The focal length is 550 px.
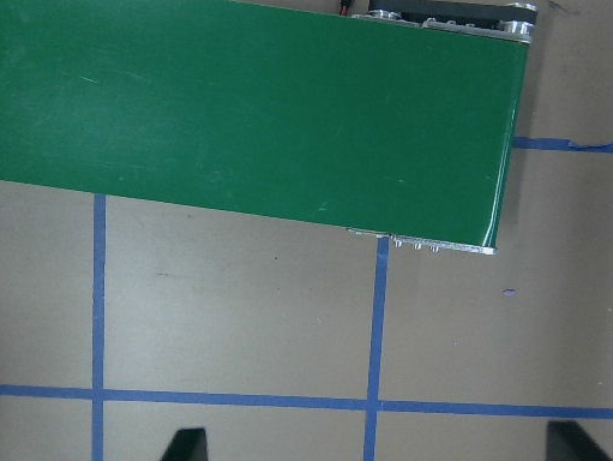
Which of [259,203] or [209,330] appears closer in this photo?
[259,203]

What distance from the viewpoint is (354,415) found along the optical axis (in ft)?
1.638

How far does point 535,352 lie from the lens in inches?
19.19

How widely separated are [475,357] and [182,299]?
10.40 inches

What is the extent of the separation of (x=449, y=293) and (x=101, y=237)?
30.6 cm

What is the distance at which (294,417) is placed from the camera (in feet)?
1.643

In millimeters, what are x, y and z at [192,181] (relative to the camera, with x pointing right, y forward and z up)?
(-83, 408, 35)

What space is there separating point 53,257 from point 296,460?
0.919 feet

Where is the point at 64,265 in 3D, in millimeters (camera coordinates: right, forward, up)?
(-209, 491, -31)

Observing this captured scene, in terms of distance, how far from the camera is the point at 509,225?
475mm

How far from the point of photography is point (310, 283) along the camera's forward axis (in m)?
0.486

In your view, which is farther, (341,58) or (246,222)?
(246,222)

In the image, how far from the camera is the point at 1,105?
1.346ft

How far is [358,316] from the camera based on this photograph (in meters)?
0.488

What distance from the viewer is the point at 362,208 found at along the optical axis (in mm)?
405

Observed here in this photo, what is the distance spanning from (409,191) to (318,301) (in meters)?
0.140

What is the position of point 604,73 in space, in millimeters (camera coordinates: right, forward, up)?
(253, 457, 133)

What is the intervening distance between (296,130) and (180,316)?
20.2cm

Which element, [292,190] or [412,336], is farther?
[412,336]

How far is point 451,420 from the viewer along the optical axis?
49.7cm

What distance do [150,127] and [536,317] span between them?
36.0 cm
